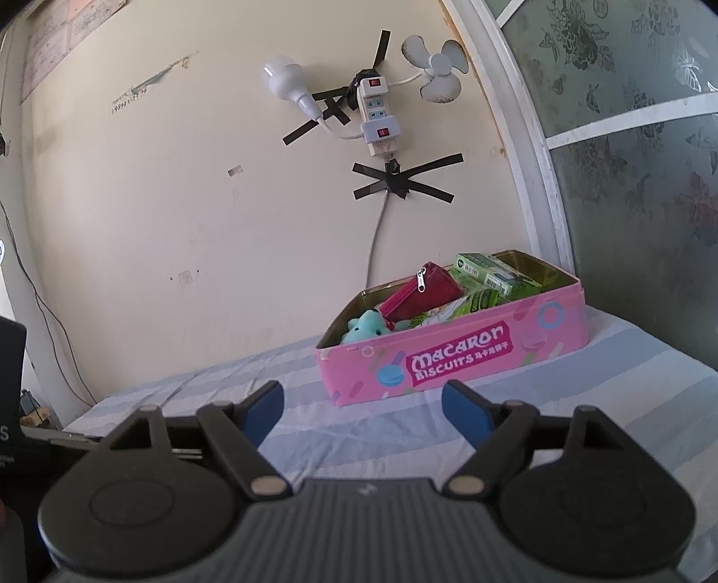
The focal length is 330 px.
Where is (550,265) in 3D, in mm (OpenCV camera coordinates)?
(241, -57, 393)

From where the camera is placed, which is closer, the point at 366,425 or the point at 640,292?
the point at 366,425

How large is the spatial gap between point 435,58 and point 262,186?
1.362 ft

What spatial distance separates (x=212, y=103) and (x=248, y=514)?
78.4 centimetres

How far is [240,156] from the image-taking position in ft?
2.006

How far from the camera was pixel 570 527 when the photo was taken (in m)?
0.040

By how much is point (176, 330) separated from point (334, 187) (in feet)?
1.615

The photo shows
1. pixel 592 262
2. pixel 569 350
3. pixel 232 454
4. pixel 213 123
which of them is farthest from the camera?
pixel 213 123

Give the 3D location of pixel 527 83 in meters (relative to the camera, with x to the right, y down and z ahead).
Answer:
(0.314, -0.443, 0.492)

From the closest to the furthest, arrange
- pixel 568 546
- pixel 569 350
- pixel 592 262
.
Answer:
1. pixel 568 546
2. pixel 569 350
3. pixel 592 262

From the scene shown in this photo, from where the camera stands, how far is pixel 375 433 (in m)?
0.305

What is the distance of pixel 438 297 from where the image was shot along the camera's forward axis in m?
0.438

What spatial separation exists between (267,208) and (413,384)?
1.581 ft

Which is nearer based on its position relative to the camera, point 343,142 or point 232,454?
point 232,454

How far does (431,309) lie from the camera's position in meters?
0.434

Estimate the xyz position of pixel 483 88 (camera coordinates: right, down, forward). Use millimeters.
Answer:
(247, -472, 572)

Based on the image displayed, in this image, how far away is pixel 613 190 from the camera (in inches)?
15.73

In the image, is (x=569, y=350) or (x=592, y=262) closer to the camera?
(x=569, y=350)

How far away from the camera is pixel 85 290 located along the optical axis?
2.202ft

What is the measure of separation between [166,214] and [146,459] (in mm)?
750

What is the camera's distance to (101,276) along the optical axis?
66.4cm

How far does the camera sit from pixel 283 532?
0.143 ft

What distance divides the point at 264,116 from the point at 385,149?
0.266 m
